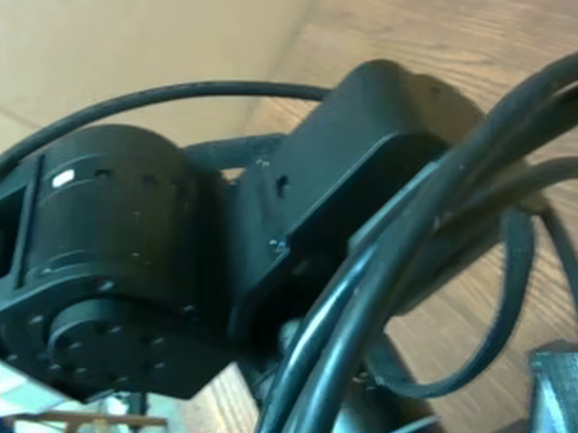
Of the spot at pixel 92,359 and the spot at pixel 569,315, which is a longer way from the camera?
The spot at pixel 569,315.
Of the spot at pixel 115,243 and the spot at pixel 435,323, which is a longer way from the camera?
The spot at pixel 435,323.
Of the spot at pixel 149,281 and the spot at pixel 25,69, which is a longer way from the camera?
The spot at pixel 25,69.
